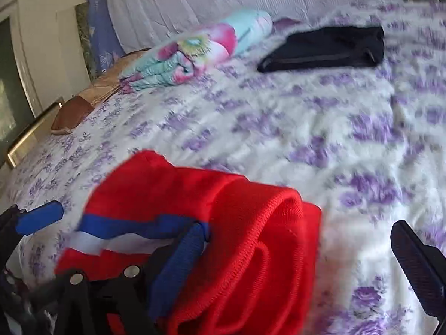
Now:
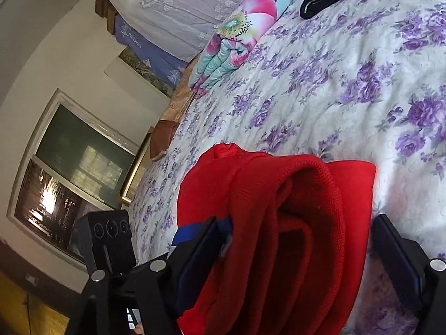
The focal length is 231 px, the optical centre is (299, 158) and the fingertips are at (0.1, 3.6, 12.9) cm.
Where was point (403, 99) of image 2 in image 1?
[347, 171]
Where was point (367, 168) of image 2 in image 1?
[319, 211]
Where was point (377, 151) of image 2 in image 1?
[324, 202]
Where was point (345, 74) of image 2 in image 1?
[299, 139]
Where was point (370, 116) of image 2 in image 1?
[318, 177]
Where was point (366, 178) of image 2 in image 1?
[316, 218]
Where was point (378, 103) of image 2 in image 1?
[325, 170]
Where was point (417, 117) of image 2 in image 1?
[357, 184]
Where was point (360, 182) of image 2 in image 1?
[312, 220]
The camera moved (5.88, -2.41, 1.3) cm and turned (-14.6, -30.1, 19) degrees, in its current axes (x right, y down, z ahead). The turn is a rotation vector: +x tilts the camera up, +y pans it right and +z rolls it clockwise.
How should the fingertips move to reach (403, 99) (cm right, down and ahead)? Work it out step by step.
Match in image 1: (347, 171)
Lens distortion: too large to triangulate
Estimated depth ≈ 12.8 cm
Right of the camera ≈ 6.4 cm
Down from the camera ≈ -3.6 cm
Offset = (right, down, depth) − fingertips = (6.4, -3.6, 12.8) − (0.1, 3.6, 12.9) = (6.3, -7.2, -0.1) cm
Would the fingertips close on that exact spot? no
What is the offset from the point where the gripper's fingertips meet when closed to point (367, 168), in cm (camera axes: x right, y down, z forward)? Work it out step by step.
Match in image 1: (319, 211)
Lens distortion: small
Corrected for the turn = (319, 211) rotated by (14.6, 30.1, -19) degrees = (467, 121)
Parallax in x = 467 − 367 = 100 px
Pixels from centre = 467 − 299 = 168 px
Depth = (focal length × move right − pixels from centre × move ahead) / parallax = (231 × 5.88 − 168 × 1.3) / 100 = (1358.28 − 218.4) / 100 = 1139.88 / 100 = 11.4 cm
Right of the camera = (x − centre x) × depth / focal length = (367 − 299) × 11.4 / 231 = 3.4 cm
Down from the camera = (y − centre y) × depth / focal length = (168 − 158) × 11.4 / 231 = 0.5 cm
Offset = (right, down, depth) − fingertips = (3.4, 0.5, 11.4) − (0.1, 3.6, 12.9) = (3.3, -3.1, -1.5) cm
Would the fingertips close on that exact spot? no
